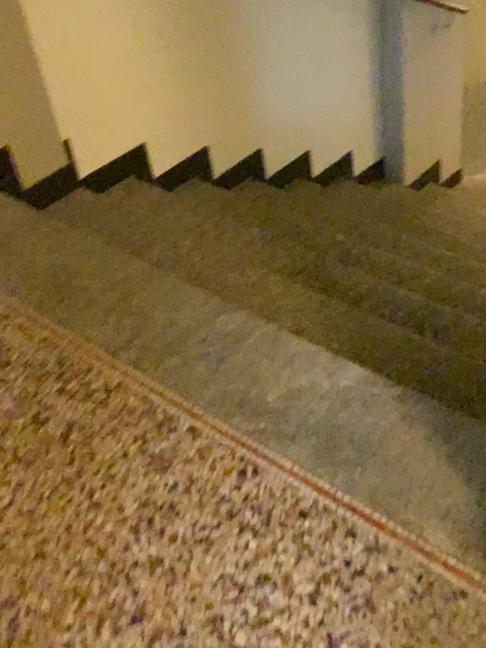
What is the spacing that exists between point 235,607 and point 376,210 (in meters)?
2.56

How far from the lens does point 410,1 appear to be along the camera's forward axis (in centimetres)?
408

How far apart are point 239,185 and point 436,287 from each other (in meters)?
1.22

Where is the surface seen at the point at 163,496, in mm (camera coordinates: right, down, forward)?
(-153, 332, 1752)

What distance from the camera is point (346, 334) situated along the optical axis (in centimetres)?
227

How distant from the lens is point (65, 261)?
2.40 meters

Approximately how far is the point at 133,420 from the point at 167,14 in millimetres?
1858

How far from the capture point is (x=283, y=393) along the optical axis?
192cm

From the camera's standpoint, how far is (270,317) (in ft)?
7.62

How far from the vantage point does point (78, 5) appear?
292cm

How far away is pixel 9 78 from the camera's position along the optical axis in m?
2.68

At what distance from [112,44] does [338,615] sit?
223cm

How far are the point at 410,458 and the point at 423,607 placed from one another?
1.07 feet

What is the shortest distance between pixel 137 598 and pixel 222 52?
8.16ft

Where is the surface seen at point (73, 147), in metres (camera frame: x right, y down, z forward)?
(-0.59, -0.62, 3.14)

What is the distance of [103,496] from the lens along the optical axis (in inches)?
69.8

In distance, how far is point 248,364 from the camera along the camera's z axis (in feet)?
6.56

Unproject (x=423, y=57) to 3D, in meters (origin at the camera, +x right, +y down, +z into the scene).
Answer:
(0.88, -1.30, 4.33)
